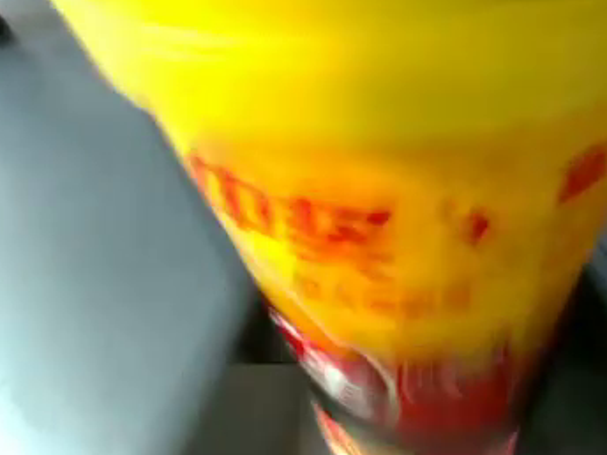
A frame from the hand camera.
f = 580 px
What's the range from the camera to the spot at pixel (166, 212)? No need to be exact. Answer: Maybe 13 inches.
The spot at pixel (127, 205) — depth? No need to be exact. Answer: 13 inches from the camera.
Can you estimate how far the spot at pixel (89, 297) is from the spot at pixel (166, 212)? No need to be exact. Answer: Looks like 2 inches.
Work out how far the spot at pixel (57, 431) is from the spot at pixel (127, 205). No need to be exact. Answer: The distance is about 5 inches.
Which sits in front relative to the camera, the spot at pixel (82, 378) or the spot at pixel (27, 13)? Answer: The spot at pixel (82, 378) is in front.
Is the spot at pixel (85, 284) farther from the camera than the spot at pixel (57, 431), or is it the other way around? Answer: Looks like the spot at pixel (85, 284).
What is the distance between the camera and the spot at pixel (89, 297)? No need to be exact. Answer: About 12 inches.
